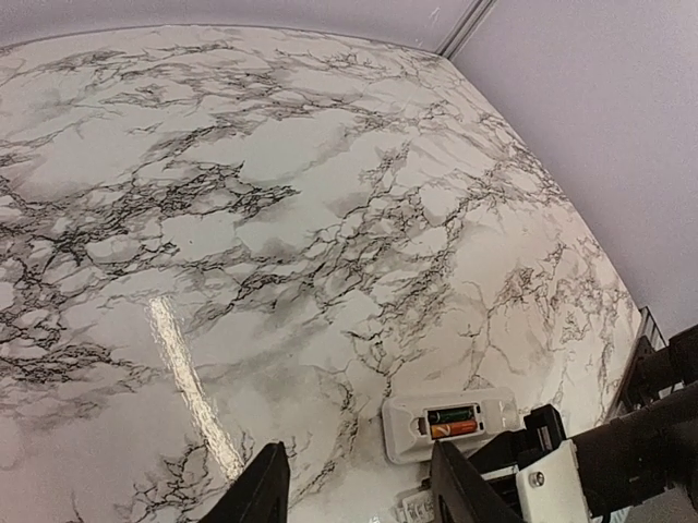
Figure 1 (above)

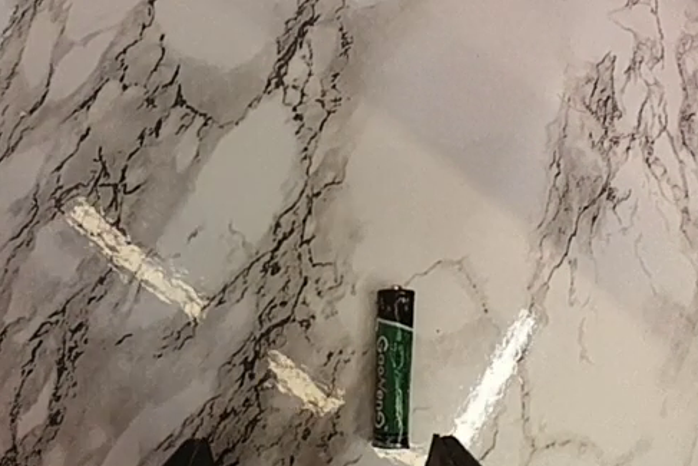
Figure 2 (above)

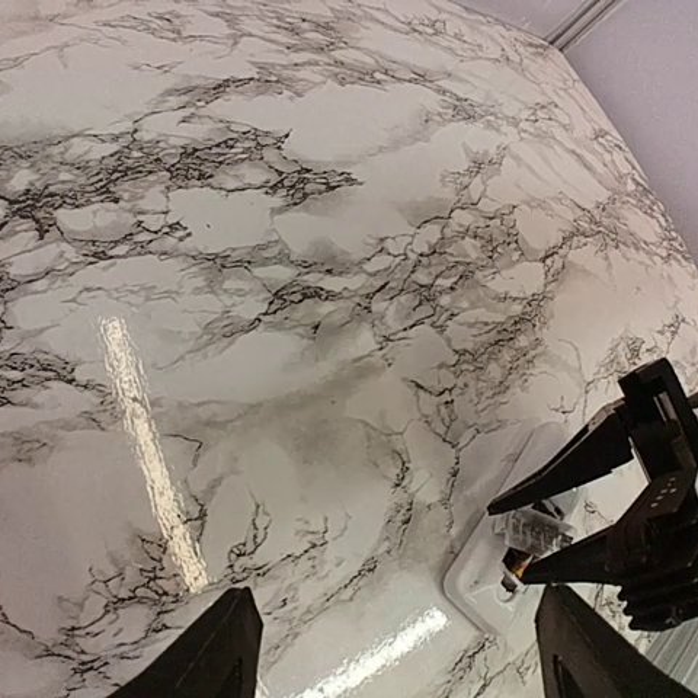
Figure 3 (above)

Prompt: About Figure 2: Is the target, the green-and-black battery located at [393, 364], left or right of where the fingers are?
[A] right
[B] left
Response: A

